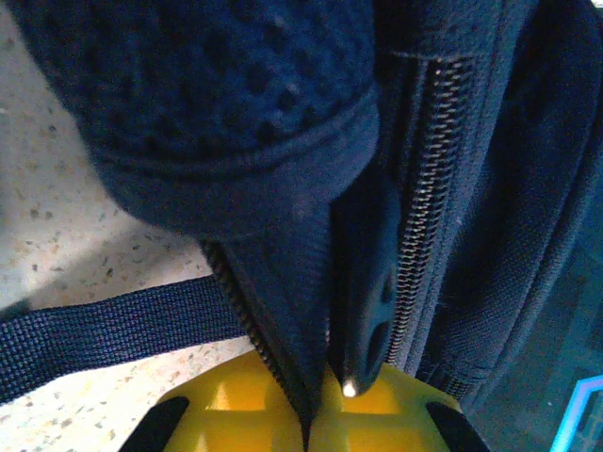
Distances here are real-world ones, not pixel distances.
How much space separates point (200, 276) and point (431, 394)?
101mm

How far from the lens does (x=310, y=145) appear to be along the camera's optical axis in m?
0.047

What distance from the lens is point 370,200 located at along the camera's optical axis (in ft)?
0.192

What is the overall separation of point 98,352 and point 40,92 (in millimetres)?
72

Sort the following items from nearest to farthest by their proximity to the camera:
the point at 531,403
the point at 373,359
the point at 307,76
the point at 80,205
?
the point at 307,76
the point at 373,359
the point at 80,205
the point at 531,403

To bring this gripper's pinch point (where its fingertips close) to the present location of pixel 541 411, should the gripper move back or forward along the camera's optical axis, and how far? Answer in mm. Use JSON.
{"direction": "forward", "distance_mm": 473}

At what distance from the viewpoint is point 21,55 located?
0.081 m

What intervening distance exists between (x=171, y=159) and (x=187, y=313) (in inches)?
3.28

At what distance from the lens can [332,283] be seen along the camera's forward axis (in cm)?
6.0

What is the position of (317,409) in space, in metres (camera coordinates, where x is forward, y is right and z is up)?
(0.061, 0.003, -0.031)

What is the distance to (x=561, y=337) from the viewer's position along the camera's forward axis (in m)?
0.550

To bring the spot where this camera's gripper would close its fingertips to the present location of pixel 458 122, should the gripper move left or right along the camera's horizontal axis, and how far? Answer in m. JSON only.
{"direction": "right", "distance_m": 0.024}

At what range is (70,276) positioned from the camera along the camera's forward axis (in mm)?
103

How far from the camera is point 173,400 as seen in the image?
0.063 metres

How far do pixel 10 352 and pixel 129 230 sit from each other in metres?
0.043

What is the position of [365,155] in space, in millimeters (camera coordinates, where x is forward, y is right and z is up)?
(53, 9, 10)

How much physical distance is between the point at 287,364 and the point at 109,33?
0.053m

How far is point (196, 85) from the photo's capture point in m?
0.041

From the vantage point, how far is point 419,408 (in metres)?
0.061

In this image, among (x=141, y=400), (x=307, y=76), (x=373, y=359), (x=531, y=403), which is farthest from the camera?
(x=531, y=403)

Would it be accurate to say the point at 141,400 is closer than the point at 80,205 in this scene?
No

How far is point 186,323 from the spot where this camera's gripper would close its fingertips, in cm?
4.5

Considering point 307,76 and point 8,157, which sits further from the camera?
point 8,157

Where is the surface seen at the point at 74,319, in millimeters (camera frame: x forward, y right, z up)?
(103, -64, -27)

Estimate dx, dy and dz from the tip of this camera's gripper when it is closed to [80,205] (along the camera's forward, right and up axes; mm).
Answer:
(7, -62, 40)

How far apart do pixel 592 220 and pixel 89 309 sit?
0.641 metres

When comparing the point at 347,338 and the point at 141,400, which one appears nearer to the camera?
the point at 347,338
